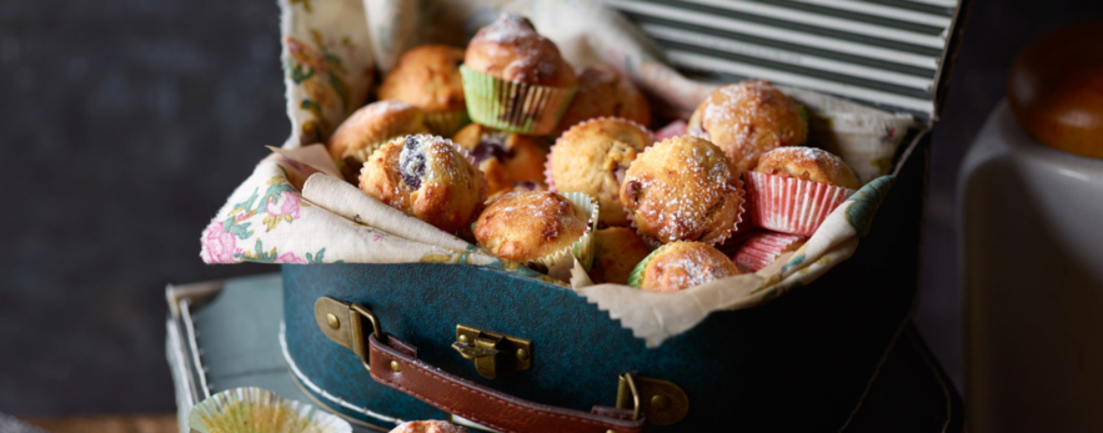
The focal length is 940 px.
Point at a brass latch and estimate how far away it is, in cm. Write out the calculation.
Location: (493, 351)
Endpoints: (455, 341), (532, 362)
Apparent size = sqrt((532 - 455)^2 + (362 - 341)^2) = 80 px
Real size ≈ 2.8 cm
Depth = focal length * real size / apparent size = 940 * 2.8 / 80 = 32.9 cm
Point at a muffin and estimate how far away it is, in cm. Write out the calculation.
Location: (683, 192)
Endpoints: (621, 186), (742, 198)
Apparent size = sqrt((742 - 621)^2 + (198 - 186)^2) = 122 px
Real size ≈ 4.6 cm
Depth = focal length * real size / apparent size = 940 * 4.6 / 122 = 35.4 cm
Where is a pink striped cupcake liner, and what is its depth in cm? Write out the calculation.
Location: (791, 202)
Endpoints: (748, 199), (842, 204)
Apparent size = sqrt((842 - 748)^2 + (204 - 199)^2) = 94 px
Real size ≈ 3.6 cm
Depth = focal length * real size / apparent size = 940 * 3.6 / 94 = 36.0 cm
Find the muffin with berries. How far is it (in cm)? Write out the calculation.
Location: (426, 181)
Endpoints: (369, 159), (482, 202)
Apparent size = sqrt((482 - 369)^2 + (202 - 159)^2) = 121 px
Real size ≈ 4.6 cm
Depth = focal length * real size / apparent size = 940 * 4.6 / 121 = 35.7 cm
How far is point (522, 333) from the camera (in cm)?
33.0
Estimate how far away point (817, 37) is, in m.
0.455
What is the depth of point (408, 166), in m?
0.355
